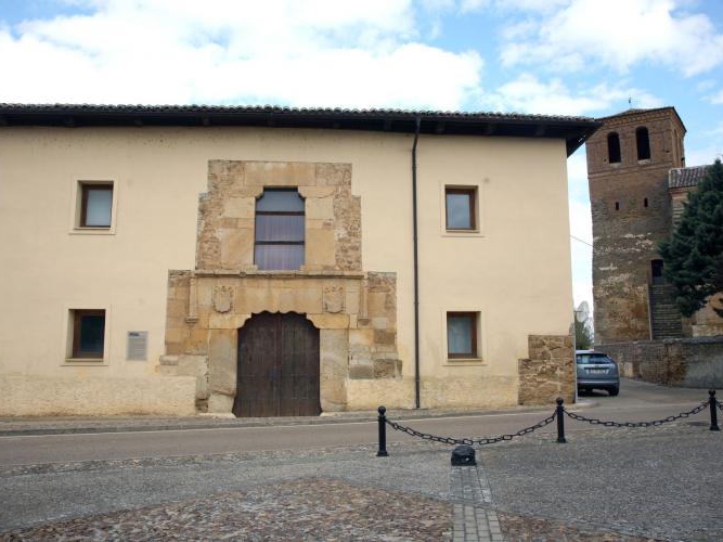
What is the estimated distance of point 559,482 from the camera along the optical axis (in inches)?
250

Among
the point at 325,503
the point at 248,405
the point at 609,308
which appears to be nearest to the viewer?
the point at 325,503

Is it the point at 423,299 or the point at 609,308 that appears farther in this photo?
the point at 609,308

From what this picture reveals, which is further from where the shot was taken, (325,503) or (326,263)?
(326,263)

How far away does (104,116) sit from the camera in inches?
555

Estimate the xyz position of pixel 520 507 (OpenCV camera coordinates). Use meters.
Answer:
(1.33, 1.98, 5.39)

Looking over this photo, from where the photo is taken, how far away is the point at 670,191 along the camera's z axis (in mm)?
35936

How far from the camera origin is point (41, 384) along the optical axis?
13.6m

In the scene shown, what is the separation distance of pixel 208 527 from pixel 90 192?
38.0 ft

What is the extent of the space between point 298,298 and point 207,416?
10.1 ft

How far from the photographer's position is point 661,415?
40.5 feet

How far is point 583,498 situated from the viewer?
5.67 m

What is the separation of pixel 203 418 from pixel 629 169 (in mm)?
33909

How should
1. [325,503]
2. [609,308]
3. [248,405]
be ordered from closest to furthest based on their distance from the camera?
[325,503], [248,405], [609,308]

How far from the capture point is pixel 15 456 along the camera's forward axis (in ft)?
28.8

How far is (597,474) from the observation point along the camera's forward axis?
6.75m

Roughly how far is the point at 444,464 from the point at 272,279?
7369 mm

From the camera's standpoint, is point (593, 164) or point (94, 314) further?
point (593, 164)

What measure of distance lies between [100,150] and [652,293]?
31671mm

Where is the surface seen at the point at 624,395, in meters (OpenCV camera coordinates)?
(7.55, 3.56, 18.42)

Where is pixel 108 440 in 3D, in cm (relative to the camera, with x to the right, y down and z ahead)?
(-402, 270, 1033)

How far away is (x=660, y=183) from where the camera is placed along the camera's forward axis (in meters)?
38.4

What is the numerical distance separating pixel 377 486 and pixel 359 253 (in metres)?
8.45
